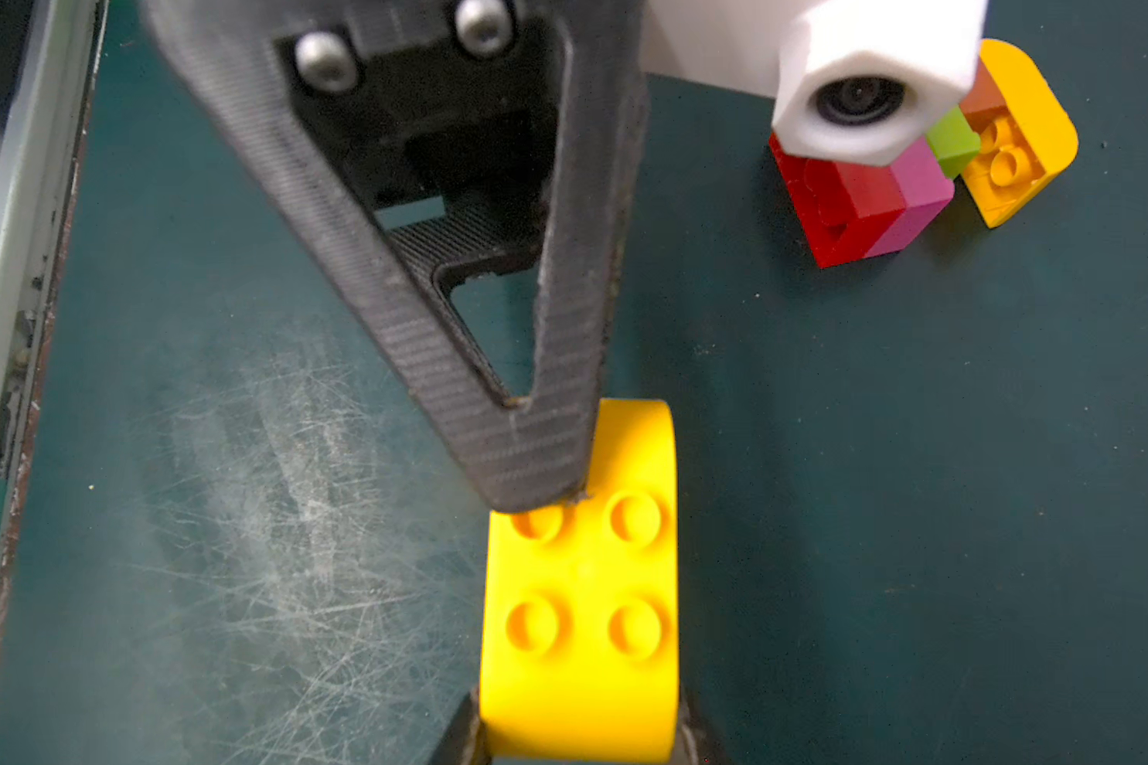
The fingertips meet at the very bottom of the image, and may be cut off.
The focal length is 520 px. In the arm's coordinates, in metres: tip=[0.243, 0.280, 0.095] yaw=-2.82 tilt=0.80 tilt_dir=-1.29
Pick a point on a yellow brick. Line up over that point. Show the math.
Yellow brick: pixel (582, 598)
Where the gripper would land: (563, 725)
Gap right in the picture ≈ 0.003 m
Gap up in the picture ≈ 0.020 m
Picture right, in the arm's axes = (cos(yaw), sin(yaw)) = (cos(-2.82), sin(-2.82)) = (-0.949, -0.316)
Picture up, in the arm's axes = (-sin(yaw), cos(yaw)) = (0.316, -0.949)
Move = gap right * picture right + gap up * picture up = 0.003 * (-0.949, -0.316) + 0.020 * (0.316, -0.949) = (0.003, -0.020) m
Goal = tip + move = (0.243, 0.280) + (0.003, -0.020) = (0.246, 0.260) m
Length of the move = sqrt(0.003^2 + (-0.020)^2) = 0.02022 m
Lined up before the move (within 0.02 m)? 0.02022 >= 0.02, so no
